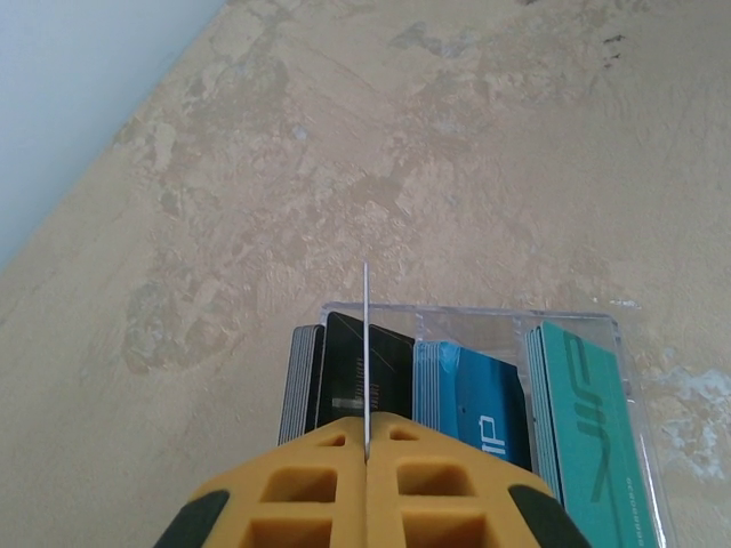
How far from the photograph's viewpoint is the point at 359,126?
0.951 ft

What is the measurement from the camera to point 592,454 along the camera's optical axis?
5.57 inches

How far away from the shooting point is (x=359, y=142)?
28.3 centimetres

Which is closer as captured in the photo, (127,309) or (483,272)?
(483,272)

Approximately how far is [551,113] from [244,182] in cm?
19.2

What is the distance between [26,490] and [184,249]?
14.5 cm

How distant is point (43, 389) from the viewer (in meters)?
0.25

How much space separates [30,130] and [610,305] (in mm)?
422

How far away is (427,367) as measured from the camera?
0.14m

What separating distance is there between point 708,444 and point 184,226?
285 mm

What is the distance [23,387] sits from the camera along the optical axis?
249mm

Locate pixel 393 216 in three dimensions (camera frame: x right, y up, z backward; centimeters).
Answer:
(1.8, 3.1, -24.9)

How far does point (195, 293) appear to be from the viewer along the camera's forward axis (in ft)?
0.83

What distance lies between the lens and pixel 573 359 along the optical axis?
0.510ft

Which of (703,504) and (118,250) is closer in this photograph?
(703,504)

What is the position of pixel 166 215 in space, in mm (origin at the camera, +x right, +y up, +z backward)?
(-128, 37, -291)

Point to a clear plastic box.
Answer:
[594,327]

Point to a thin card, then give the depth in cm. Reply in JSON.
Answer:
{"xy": [345, 365], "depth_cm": 13.9}

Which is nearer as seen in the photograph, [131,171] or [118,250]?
[118,250]

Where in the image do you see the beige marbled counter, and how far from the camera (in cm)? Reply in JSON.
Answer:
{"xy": [457, 137], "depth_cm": 26.7}
